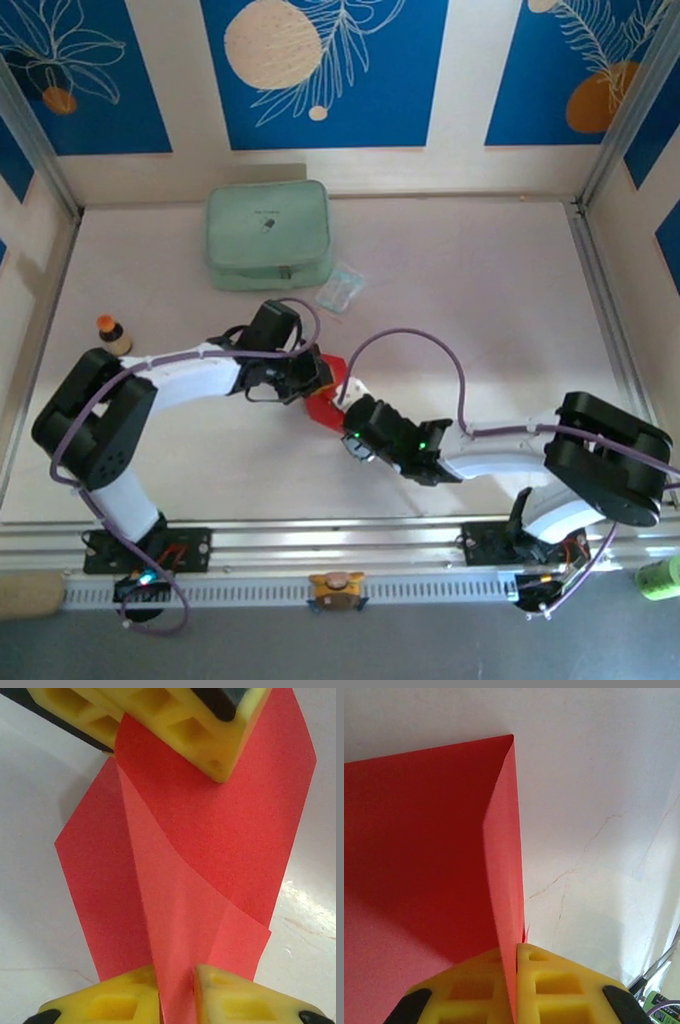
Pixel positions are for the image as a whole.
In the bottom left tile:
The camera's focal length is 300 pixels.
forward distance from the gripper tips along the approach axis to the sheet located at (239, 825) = 5.5 centimetres
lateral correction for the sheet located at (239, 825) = Right by 2.5 centimetres
